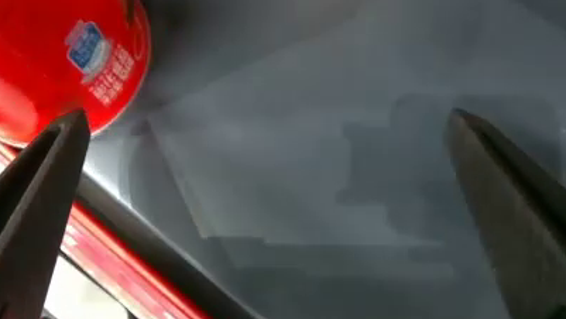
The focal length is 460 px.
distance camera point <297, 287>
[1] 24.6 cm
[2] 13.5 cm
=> [2] 13.5 cm
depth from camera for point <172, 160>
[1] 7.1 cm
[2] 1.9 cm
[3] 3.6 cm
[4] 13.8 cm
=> [4] 13.8 cm
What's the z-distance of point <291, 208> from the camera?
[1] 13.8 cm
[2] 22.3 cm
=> [1] 13.8 cm
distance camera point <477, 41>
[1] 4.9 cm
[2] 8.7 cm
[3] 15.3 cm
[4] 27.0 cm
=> [3] 15.3 cm
